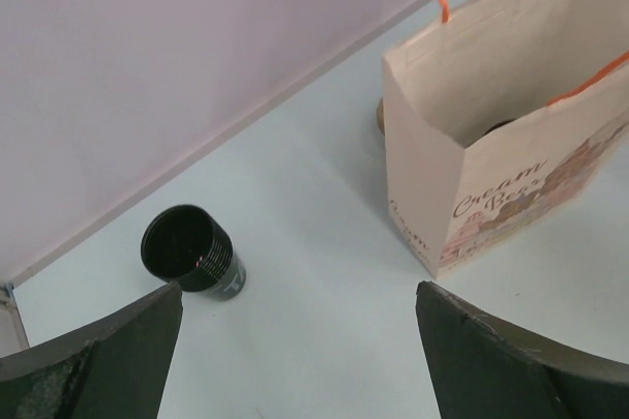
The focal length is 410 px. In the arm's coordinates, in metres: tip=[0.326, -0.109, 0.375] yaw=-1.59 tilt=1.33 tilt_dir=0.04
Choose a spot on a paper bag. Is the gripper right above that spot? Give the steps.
Paper bag: at (536, 60)
Spot straight below the gripper: (369, 391)
Error right in the image ≈ 0.209 m
Error up in the image ≈ 0.305 m
Image right, in the arm's axes = (cos(yaw), sin(yaw)) = (cos(-1.59), sin(-1.59)) = (-0.019, -1.000)
Image up, in the arm's axes = (-sin(yaw), cos(yaw)) = (1.000, -0.019)
Move = error right × image right + error up × image up = 0.209 × (-0.019, -1.000) + 0.305 × (1.000, -0.019) = (0.301, -0.215) m
New position = tip + move = (0.326, -0.109) + (0.301, -0.215) = (0.627, -0.324) m
Distance to move = √(0.301² + (-0.215)²) = 0.370 m
Lined up (within 0.02 m)? 0.370 ≥ 0.02, so no
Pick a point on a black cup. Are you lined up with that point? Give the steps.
Black cup: at (188, 251)
Spot straight below the gripper: (369, 391)
Error right in the image ≈ -0.203 m
Error up in the image ≈ 0.161 m
Image right, in the arm's axes = (cos(yaw), sin(yaw)) = (cos(-1.59), sin(-1.59)) = (-0.019, -1.000)
Image up, in the arm's axes = (-sin(yaw), cos(yaw)) = (1.000, -0.019)
Move = error right × image right + error up × image up = -0.203 × (-0.019, -1.000) + 0.161 × (1.000, -0.019) = (0.165, 0.200) m
New position = tip + move = (0.326, -0.109) + (0.165, 0.200) = (0.491, 0.091) m
Distance to move = √(0.165² + 0.200²) = 0.259 m
Lined up (within 0.02 m)? 0.259 ≥ 0.02, so no
